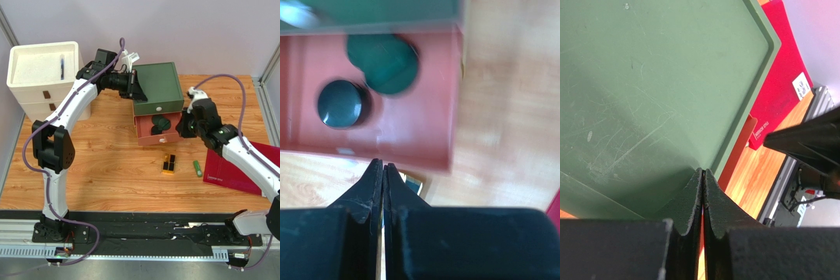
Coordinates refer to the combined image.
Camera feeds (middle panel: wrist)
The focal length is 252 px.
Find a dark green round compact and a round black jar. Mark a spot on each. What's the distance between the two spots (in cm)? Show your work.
Dark green round compact: pixel (383, 62), depth ≈ 22.0 cm
Round black jar: pixel (340, 104), depth ≈ 22.2 cm
Gap in the image plane ≈ 5.2 cm
Depth gap = 22.2 - 22.0 = 0.2 cm
Total distance = √(gap in the image plane² + depth gap²) = √(5.2² + 0.2²) = 5.2 cm
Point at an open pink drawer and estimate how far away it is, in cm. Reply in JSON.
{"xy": [420, 131], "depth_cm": 23.0}
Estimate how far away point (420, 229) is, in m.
0.032
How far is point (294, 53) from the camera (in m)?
0.271
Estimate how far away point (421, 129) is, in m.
0.229
